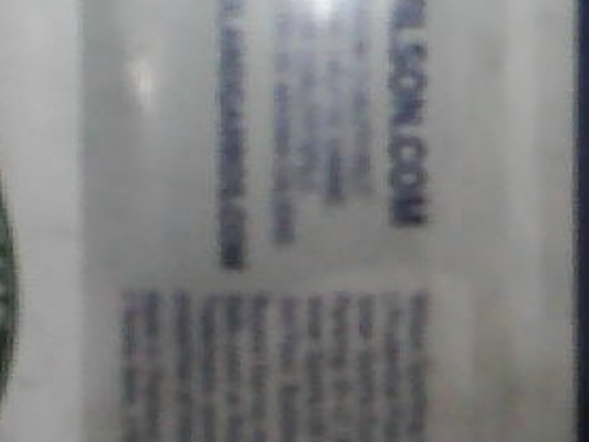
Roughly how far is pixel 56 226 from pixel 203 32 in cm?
1.8

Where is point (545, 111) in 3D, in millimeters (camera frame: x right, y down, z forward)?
(19, -8, 80)

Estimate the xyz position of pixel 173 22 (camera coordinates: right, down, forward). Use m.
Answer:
(-0.009, -0.015, 0.077)

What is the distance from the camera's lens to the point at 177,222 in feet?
0.258

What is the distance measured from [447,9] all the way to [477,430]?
3.2cm

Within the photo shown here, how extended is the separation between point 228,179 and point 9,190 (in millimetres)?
16

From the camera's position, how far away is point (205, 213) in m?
0.079

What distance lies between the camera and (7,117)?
79 mm

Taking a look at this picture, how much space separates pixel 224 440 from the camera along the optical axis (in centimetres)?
7.9

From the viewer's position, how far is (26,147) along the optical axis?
79 mm

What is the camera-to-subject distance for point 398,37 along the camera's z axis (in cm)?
7.8

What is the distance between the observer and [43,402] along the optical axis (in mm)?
78

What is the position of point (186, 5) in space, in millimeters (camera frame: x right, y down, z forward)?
(-8, -16, 77)

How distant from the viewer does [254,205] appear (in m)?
0.079

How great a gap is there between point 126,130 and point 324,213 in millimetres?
16

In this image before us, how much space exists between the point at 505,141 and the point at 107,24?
0.031 m

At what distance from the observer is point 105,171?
7.8 cm

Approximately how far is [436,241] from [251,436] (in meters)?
0.020
